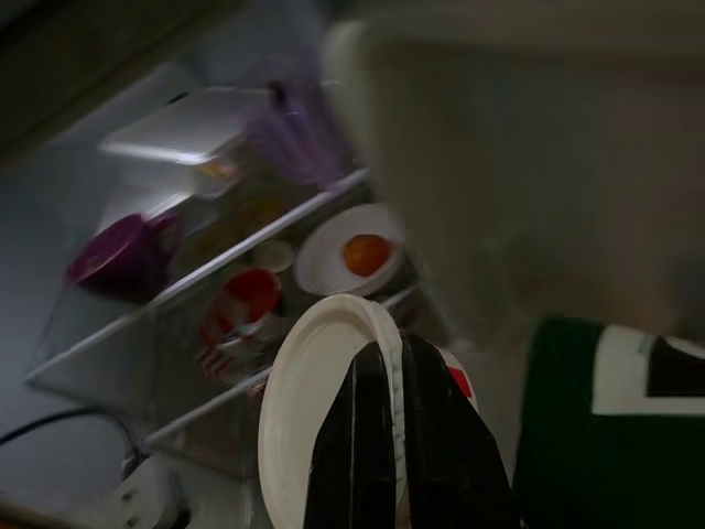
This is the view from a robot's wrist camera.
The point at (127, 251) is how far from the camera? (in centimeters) 41.5 cm.
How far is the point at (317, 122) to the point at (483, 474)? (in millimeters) Close to 365 mm.
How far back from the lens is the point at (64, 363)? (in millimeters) The point at (64, 363) sits about 507 mm away.
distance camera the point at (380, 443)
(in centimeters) Somewhere near 7.4 cm.
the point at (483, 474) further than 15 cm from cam nope
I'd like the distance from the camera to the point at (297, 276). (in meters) 0.576 m from the camera.
